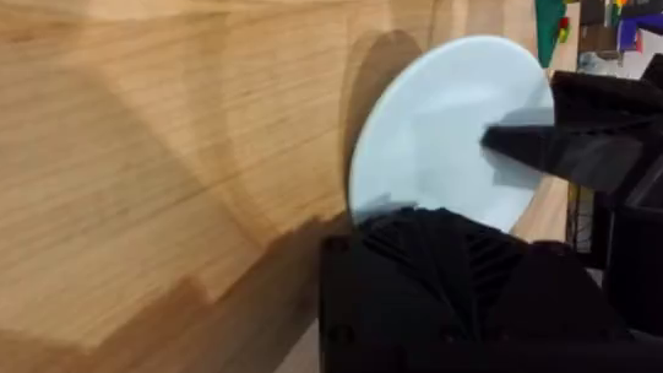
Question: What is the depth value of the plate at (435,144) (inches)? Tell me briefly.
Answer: Maybe 7.8 in.

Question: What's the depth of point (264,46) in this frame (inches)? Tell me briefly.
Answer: Somewhere near 5.4 in.

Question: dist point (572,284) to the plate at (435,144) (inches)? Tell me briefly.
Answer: Approximately 3.1 in.

